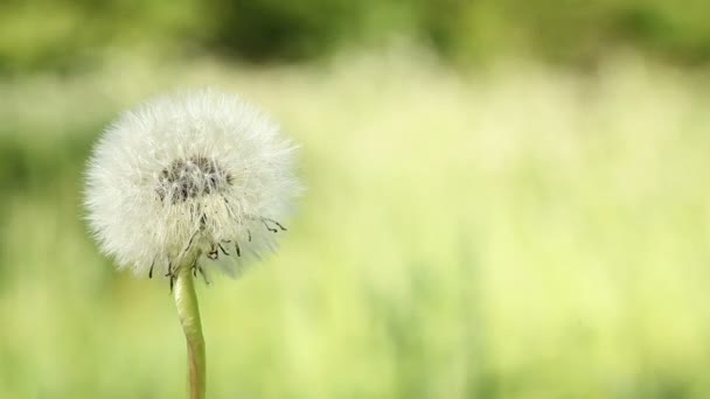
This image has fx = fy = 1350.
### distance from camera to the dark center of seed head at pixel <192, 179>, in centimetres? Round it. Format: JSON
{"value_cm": 28}

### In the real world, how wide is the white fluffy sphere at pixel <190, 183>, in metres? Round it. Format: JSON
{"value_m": 0.04}

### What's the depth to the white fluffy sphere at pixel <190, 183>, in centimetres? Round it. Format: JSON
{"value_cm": 28}

